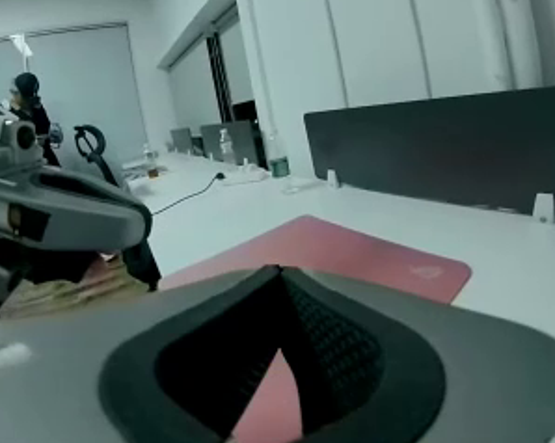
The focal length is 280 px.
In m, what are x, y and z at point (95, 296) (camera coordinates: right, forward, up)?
(-1.270, 1.890, -0.597)

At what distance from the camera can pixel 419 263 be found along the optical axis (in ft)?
1.543

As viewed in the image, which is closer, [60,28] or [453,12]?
[453,12]

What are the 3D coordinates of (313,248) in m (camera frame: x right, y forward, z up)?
(0.075, 0.602, -0.057)

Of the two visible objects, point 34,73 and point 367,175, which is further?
point 34,73

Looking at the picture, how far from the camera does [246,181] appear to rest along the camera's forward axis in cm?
118.6

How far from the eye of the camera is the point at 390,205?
2.290ft

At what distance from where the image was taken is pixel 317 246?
0.607 m

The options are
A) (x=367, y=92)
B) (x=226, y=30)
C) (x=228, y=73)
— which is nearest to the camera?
(x=367, y=92)

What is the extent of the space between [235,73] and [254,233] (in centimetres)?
146.5

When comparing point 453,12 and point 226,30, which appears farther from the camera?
point 226,30

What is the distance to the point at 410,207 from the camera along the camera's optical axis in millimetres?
656

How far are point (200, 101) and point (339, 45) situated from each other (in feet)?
5.917

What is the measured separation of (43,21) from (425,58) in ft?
11.614

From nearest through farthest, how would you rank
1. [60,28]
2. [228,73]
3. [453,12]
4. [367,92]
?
[453,12] → [367,92] → [228,73] → [60,28]

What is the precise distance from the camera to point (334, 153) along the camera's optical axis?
849 millimetres

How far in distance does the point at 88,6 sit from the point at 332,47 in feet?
10.153

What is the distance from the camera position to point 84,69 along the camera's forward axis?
92.43 inches

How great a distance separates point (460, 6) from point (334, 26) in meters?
0.425

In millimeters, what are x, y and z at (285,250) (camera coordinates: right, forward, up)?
(18, 623, -62)

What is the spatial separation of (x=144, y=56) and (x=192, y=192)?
2424mm

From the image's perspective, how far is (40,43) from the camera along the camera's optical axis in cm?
202.3

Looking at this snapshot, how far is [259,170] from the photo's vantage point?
1.237m
